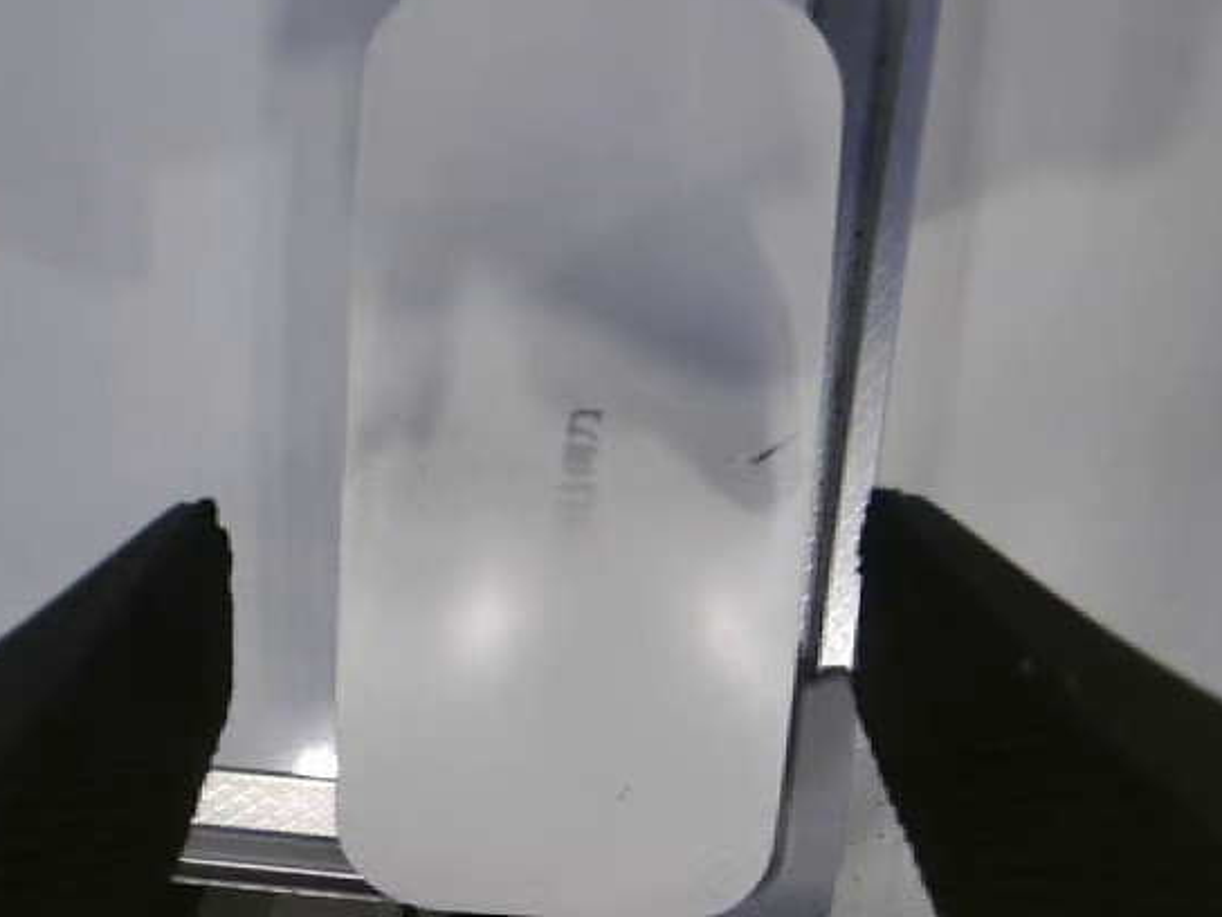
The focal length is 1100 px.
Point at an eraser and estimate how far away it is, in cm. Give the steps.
Position in the image: (591, 356)
Opposite edges: (346, 434), (815, 460)
Apparent size = √((815 - 346)² + (460 - 434)²) = 470 px
Actual size ≈ 6.1 cm
Distance from the camera = focal length × actual size / apparent size = 1100 × 6.1 / 470 = 14.3 cm
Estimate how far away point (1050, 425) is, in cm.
18.2
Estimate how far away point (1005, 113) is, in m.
0.17
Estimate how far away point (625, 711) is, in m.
0.15
